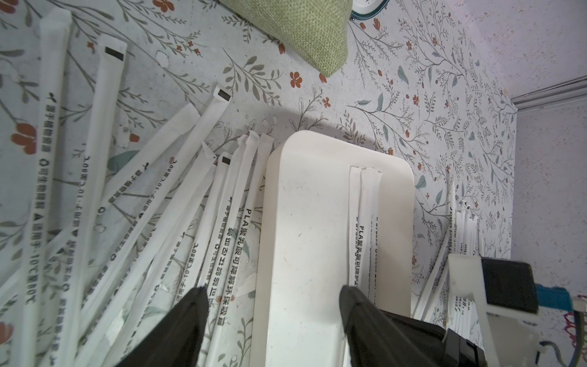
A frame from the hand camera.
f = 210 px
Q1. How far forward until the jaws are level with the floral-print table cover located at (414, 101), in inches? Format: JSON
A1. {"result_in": 11.1}

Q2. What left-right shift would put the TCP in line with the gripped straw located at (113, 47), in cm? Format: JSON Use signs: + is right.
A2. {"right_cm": -10.7}

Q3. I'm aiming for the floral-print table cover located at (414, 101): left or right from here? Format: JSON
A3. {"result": "right"}

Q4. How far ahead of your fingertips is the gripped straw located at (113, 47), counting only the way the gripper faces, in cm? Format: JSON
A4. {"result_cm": 9.2}

